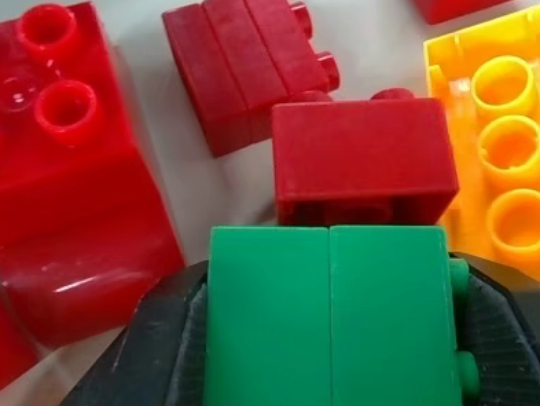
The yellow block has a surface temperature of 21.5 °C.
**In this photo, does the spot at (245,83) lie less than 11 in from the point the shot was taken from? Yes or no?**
Yes.

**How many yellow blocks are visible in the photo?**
One

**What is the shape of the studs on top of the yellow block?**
Round, hollow cylinders

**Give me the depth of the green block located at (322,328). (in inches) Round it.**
Approximately 3 in.

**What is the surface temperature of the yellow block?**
The surface temperature of the yellow block is 21.5 °C.

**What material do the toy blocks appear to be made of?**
Plastic

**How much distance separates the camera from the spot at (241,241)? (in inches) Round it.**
Approximately 3 in.

